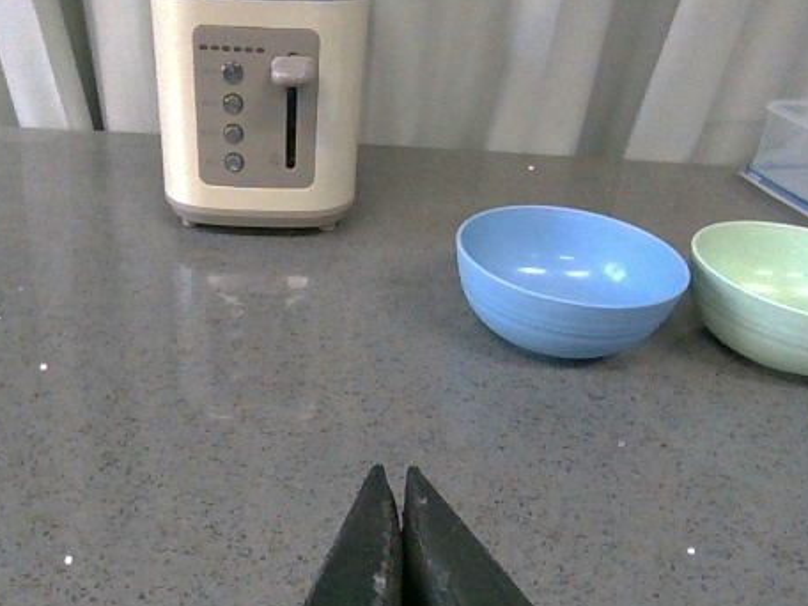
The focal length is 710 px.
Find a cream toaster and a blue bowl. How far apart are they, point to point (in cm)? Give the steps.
Cream toaster: at (257, 31), depth ≈ 46.1 cm
Blue bowl: at (573, 284), depth ≈ 46.7 cm
Offset across the image ≈ 26.6 cm
Depth offset = 46.7 − 46.1 = 0.6 cm
Straight-line distance = √(offset across the image² + depth offset²) = √(26.6² + 0.6²) = 26.6 cm
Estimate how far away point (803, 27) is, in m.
0.715
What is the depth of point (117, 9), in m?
0.697
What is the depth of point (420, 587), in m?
0.080
